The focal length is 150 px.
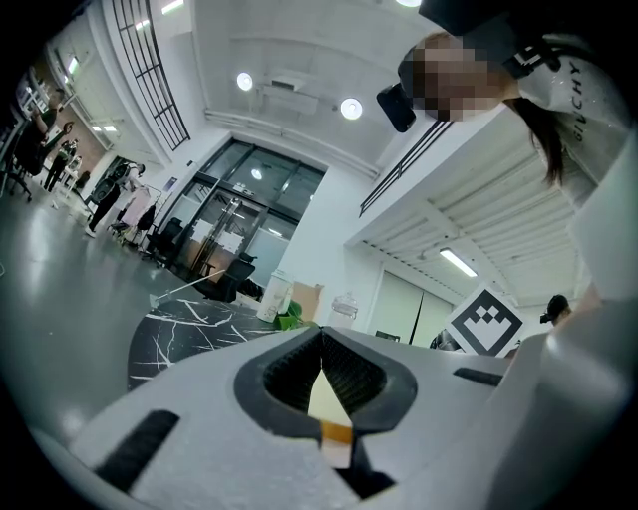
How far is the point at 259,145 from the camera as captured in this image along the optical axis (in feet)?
12.587

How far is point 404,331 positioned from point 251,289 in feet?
12.697

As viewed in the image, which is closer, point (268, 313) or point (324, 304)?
point (268, 313)

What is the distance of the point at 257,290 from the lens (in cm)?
289.4

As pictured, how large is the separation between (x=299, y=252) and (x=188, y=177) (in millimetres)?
3563

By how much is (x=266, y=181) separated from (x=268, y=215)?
1.031m

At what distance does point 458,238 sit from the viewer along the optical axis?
198.6cm

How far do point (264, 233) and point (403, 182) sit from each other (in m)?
3.043

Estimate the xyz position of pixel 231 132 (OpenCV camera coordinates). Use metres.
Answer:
(-2.719, -3.751, 3.516)

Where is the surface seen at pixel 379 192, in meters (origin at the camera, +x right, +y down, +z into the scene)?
(1.269, -1.307, 2.960)

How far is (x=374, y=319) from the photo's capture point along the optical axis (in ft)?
10.989

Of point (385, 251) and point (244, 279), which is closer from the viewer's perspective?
point (244, 279)

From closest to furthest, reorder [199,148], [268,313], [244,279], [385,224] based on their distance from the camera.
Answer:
1. [268,313]
2. [244,279]
3. [385,224]
4. [199,148]

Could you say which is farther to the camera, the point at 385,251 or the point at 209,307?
the point at 385,251

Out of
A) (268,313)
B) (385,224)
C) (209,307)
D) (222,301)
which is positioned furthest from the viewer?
(385,224)

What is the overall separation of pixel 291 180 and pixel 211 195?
2.198 metres

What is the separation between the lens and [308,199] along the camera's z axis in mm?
3887

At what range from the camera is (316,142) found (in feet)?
11.732

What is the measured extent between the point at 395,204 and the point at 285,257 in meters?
2.285

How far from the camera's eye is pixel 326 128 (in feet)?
10.851

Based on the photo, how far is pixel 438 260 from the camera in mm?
2947

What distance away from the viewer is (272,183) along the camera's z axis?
3796mm

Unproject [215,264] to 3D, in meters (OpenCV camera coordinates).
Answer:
(-2.399, 0.246, 3.076)
